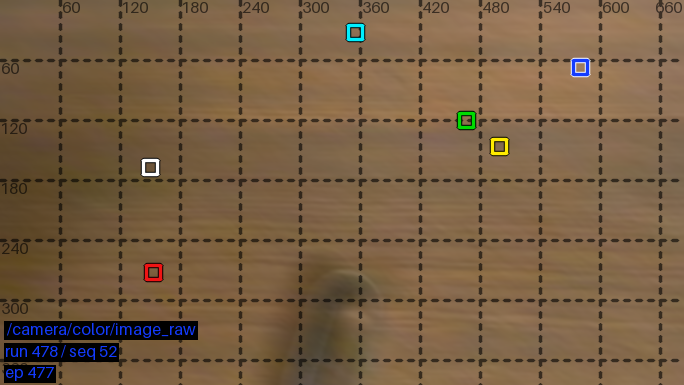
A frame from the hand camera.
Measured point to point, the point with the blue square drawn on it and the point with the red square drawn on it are 0.228 meters apart.
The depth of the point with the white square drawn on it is 0.384 meters.
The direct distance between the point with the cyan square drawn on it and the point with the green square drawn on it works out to 0.080 meters.
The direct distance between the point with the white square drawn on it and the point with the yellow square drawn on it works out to 0.169 meters.
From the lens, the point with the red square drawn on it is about 0.357 meters away.
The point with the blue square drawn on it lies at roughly 0.378 meters from the camera.
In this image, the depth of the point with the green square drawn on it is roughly 0.372 meters.
